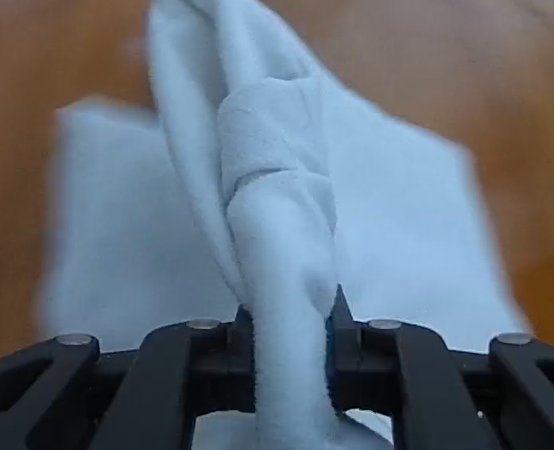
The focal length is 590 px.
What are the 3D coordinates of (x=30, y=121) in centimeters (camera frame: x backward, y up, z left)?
(-29.8, 5.4, 13.4)

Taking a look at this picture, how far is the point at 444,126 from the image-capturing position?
0.512 m

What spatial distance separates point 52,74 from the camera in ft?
1.046

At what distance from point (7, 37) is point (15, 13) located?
0.073ft

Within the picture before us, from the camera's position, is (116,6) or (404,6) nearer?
(116,6)

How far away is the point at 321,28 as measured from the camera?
19.09 inches

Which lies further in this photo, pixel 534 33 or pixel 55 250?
pixel 534 33

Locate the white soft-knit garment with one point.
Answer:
[257,137]

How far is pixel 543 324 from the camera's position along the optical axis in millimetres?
450

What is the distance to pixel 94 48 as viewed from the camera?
34.5 centimetres

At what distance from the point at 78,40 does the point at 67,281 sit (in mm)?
162

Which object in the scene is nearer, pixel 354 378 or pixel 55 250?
pixel 354 378

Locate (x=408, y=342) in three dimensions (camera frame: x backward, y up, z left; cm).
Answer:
(-10.0, -2.1, -2.3)

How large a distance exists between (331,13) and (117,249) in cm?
33.1

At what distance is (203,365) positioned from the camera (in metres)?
0.102

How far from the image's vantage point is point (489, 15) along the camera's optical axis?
728 mm

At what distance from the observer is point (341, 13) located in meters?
0.519
